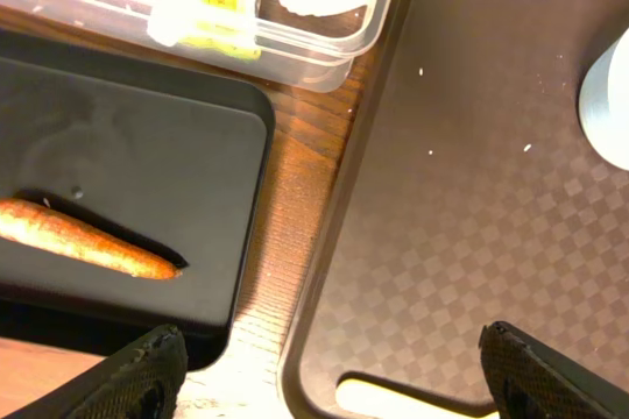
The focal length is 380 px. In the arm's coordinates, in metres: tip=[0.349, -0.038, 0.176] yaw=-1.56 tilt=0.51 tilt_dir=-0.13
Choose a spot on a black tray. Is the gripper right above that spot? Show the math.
Black tray: pixel (145, 133)
Going straight down, the gripper lands at: (308, 266)
Gap right in the picture ≈ -0.121 m
Gap up in the picture ≈ 0.097 m
Picture right, in the arm's axes = (cos(yaw), sin(yaw)) = (cos(-1.56), sin(-1.56)) = (0.011, -1.000)
Picture up, in the arm's axes = (-sin(yaw), cos(yaw)) = (1.000, 0.011)
Move = gap right × picture right + gap up × picture up = -0.121 × (0.011, -1.000) + 0.097 × (1.000, 0.011) = (0.096, 0.122) m
New position = tip + move = (0.349, -0.038) + (0.096, 0.122) = (0.445, 0.084) m
Length of the move = √(0.096² + 0.122²) = 0.155 m
Lined up (within 0.02 m)? 0.155 ≥ 0.02, so no
